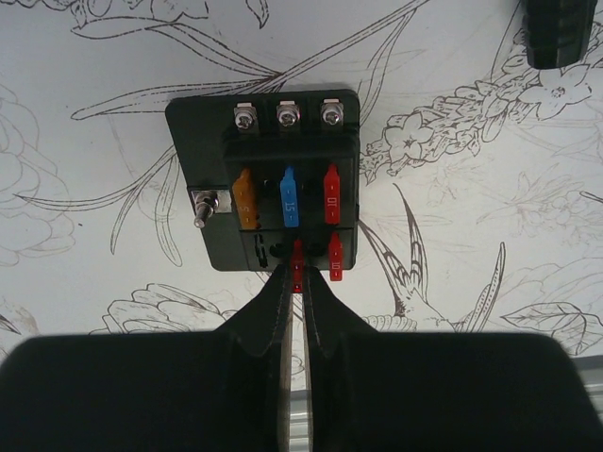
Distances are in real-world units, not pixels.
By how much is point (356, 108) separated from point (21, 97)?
12.5cm

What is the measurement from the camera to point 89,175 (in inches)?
6.23

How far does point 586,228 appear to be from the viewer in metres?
0.16

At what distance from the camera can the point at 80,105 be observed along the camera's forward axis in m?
0.14

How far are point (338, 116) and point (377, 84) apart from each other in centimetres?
1.8

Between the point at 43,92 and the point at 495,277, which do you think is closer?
the point at 43,92

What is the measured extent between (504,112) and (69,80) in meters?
0.16

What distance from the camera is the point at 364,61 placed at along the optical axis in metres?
0.12

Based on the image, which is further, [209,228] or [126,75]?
[209,228]

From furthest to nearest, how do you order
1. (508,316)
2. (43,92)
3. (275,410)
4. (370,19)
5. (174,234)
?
(508,316) → (174,234) → (43,92) → (370,19) → (275,410)

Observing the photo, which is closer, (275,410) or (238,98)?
(275,410)

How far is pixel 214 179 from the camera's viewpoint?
148 millimetres

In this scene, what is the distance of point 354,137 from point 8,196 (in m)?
0.16

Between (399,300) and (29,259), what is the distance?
19.8cm

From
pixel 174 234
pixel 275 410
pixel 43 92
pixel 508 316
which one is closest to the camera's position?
pixel 275 410

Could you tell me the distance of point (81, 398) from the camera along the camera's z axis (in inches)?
1.22

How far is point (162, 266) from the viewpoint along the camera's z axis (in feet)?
0.63

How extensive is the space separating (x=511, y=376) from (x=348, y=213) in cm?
10.7

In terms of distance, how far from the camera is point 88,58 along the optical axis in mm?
128

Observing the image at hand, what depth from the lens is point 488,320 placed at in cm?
20.6

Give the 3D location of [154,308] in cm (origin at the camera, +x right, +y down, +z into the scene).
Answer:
(-8.6, 4.8, 21.4)

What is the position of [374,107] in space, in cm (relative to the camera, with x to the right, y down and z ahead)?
(2.6, -4.3, 13.3)

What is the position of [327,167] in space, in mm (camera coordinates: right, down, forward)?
(9, -20, 125)
